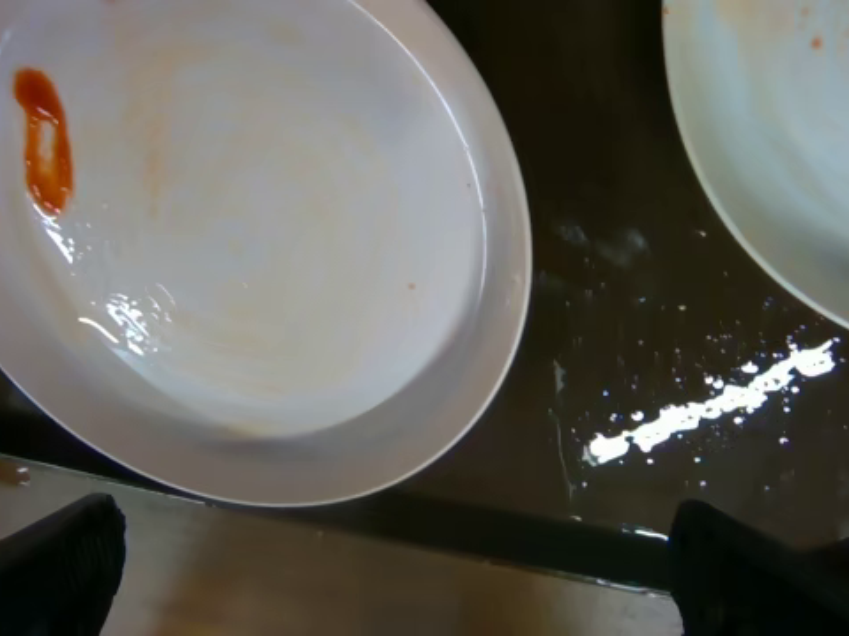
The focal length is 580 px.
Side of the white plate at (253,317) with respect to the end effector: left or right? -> Left, no doubt.
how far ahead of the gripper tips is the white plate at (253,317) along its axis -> 109 mm or so.
